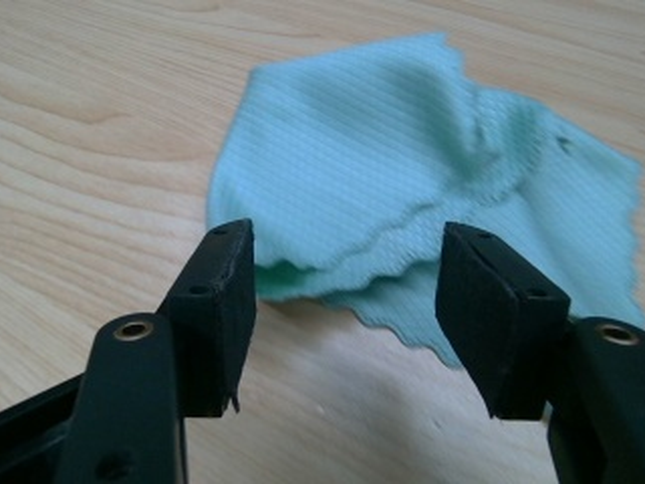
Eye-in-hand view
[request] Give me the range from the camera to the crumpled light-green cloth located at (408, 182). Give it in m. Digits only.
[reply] 0.150
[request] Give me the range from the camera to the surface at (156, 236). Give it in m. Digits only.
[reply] 0.160
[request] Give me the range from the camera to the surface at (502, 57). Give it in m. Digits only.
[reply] 0.221
